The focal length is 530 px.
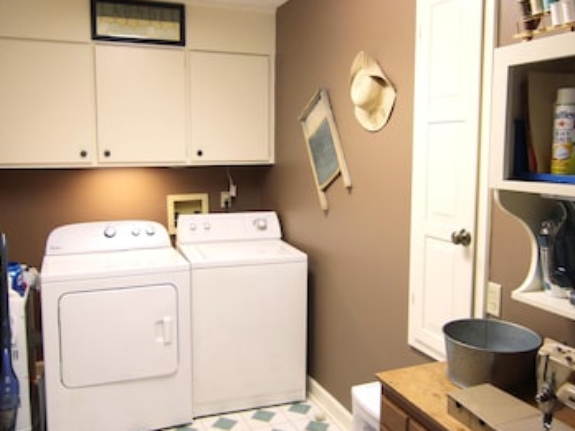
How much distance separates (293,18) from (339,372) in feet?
7.08

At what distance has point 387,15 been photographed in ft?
7.89

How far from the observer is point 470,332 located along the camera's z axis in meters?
1.76

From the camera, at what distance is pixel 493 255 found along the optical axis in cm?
190

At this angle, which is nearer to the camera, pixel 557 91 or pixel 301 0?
pixel 557 91

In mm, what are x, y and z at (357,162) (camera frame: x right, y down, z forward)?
(358, -272, 2718)

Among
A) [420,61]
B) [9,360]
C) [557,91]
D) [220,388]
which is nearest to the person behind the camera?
[557,91]

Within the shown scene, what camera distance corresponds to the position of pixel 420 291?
226 cm

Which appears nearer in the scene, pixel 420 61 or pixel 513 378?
pixel 513 378

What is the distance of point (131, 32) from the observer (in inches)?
129

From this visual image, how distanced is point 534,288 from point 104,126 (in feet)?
8.71

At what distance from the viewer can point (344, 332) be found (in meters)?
2.95

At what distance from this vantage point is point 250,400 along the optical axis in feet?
10.4

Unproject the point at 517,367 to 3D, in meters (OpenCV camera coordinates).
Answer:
(0.66, 0.43, 1.53)

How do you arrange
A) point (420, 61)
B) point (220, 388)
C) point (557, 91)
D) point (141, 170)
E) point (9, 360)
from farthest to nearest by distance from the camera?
point (141, 170) → point (220, 388) → point (9, 360) → point (420, 61) → point (557, 91)

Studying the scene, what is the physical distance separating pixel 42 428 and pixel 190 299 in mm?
1039

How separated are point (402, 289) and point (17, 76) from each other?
246 centimetres

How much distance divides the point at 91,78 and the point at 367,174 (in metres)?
1.81

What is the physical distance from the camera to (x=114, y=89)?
3.28 meters

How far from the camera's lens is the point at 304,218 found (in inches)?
131

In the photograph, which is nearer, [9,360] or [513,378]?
[513,378]

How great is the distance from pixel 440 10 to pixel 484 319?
3.86 feet

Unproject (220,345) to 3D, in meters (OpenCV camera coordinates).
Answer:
(-0.39, 0.75, 3.07)
